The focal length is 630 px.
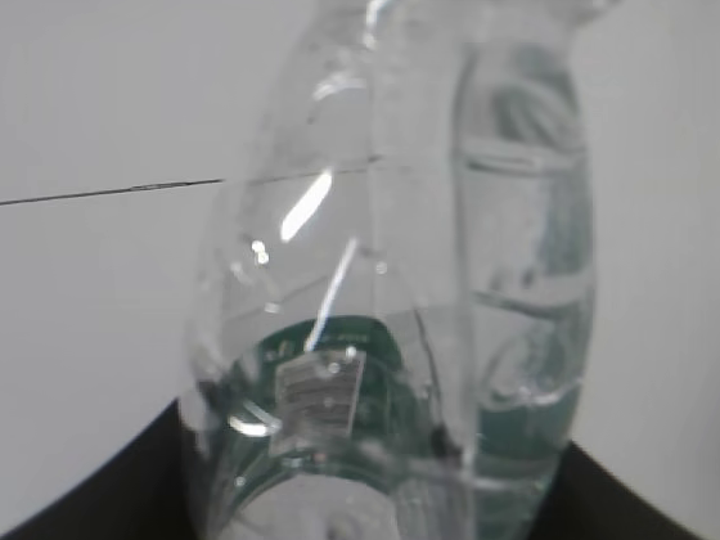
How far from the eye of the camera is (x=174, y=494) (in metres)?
0.09

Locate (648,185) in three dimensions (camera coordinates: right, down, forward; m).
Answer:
(0.120, -0.035, 0.268)

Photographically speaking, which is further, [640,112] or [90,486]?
[640,112]

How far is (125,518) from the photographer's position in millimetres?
76

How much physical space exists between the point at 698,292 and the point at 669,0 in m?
0.11

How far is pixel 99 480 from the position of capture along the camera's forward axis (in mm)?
84

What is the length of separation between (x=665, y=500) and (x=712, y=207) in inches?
5.22

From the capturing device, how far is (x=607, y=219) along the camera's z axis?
305mm

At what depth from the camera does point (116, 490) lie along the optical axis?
82mm

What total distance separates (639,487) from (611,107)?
17.6cm

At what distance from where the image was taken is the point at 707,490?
9.87 inches

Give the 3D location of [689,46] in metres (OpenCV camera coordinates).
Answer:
(0.120, -0.081, 0.232)

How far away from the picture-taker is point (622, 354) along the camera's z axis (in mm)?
303

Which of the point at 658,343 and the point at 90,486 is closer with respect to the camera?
the point at 90,486

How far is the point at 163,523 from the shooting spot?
8.6 centimetres

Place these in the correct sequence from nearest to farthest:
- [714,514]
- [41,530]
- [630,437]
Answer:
1. [41,530]
2. [714,514]
3. [630,437]

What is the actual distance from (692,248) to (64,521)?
0.770 ft

